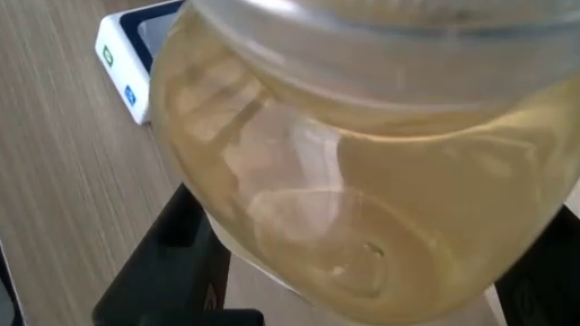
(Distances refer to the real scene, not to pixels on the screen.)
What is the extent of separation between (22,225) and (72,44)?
18.2 cm

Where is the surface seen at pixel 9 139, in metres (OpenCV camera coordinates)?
(-0.240, -0.021, 0.333)

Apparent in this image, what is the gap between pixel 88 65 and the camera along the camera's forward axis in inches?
15.11

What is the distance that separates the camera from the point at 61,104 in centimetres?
36.1

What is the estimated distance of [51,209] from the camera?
33.0 cm

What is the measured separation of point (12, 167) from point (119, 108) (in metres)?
0.101

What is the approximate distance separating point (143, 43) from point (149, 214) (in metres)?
0.163

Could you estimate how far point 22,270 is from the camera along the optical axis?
12.11 inches

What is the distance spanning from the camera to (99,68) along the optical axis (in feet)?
1.271

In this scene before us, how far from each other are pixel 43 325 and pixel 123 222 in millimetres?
94

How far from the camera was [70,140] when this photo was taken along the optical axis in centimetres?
35.4

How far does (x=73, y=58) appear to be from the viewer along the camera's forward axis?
37.9 centimetres

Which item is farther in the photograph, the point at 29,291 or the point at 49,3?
the point at 49,3

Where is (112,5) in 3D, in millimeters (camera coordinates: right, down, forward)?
(-195, -175, 416)

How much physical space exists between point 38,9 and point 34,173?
17.1cm

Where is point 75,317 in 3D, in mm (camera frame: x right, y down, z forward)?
(-172, 124, 312)

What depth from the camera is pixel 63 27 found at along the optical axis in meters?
0.384

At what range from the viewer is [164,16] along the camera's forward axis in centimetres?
37.0

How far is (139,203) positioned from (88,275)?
0.073 meters
